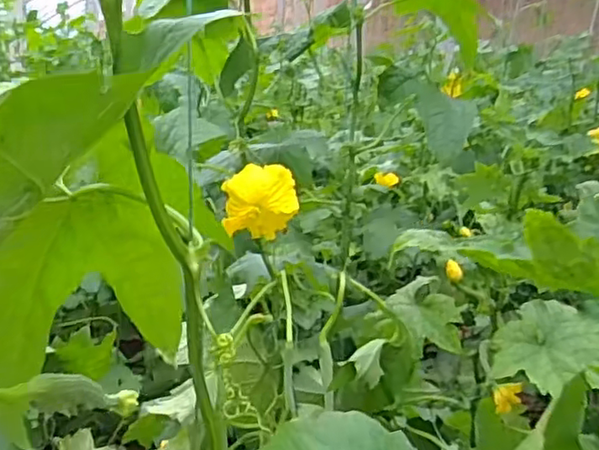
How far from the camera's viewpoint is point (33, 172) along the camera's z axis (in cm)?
21.2

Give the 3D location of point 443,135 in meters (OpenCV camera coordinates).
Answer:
(0.177, -0.112, 0.779)

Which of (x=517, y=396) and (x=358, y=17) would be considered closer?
(x=358, y=17)

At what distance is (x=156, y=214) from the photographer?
0.980ft

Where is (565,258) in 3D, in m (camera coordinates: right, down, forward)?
(0.104, 0.013, 0.251)

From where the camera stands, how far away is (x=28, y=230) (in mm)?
341

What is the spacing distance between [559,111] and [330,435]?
1.86 meters

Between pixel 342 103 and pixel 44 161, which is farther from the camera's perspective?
pixel 342 103

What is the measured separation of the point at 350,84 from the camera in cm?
84.6

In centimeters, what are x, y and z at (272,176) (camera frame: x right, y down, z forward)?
(-3.3, -5.9, 75.2)

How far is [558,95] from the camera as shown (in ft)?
5.91

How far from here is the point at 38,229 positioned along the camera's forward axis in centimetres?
34.4

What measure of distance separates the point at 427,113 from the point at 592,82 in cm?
214.5

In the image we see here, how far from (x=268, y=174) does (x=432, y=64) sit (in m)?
1.21

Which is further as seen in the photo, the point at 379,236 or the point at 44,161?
the point at 379,236

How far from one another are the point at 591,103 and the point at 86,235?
8.958 ft

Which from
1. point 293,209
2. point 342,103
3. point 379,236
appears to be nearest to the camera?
point 293,209

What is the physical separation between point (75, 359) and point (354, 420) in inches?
33.06

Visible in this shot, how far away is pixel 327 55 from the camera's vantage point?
0.83 metres

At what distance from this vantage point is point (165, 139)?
2.313ft

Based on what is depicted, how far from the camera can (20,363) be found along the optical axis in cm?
37.2

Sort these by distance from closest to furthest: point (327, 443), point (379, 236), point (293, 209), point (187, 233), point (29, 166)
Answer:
point (29, 166), point (327, 443), point (187, 233), point (293, 209), point (379, 236)

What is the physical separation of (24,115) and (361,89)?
2.287ft
